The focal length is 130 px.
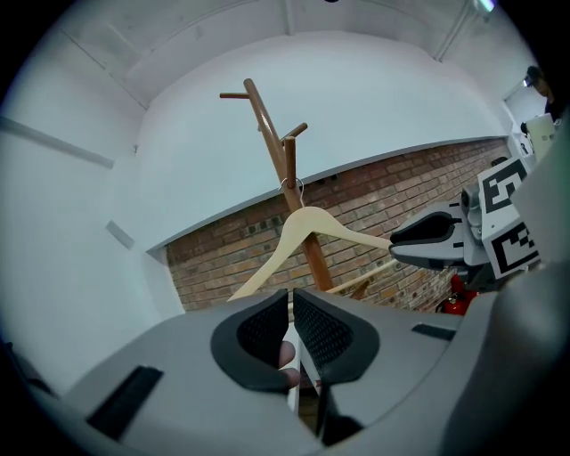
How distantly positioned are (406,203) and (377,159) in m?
0.302

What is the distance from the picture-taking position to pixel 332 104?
1.777ft

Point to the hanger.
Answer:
(306, 226)

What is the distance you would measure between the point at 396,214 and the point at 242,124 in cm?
95.3

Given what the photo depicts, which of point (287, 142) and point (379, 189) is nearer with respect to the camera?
point (287, 142)

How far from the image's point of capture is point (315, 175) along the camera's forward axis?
1.823ft

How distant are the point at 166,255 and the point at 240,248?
63.7 cm

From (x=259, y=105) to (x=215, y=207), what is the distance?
0.469m

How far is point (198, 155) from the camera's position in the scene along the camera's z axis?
2.005 ft

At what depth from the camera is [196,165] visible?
610 millimetres

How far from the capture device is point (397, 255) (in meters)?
0.146

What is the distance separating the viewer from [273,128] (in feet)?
0.901

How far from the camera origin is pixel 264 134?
10.59 inches

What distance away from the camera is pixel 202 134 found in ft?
2.017

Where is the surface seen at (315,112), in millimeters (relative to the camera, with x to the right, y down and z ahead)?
(146, -570, 550)

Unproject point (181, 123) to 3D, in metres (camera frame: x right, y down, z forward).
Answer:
(-0.721, -0.704, 0.643)

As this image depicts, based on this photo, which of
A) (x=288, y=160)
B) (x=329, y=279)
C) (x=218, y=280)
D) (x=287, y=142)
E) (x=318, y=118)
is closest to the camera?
(x=287, y=142)

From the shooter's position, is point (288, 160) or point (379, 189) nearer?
point (288, 160)
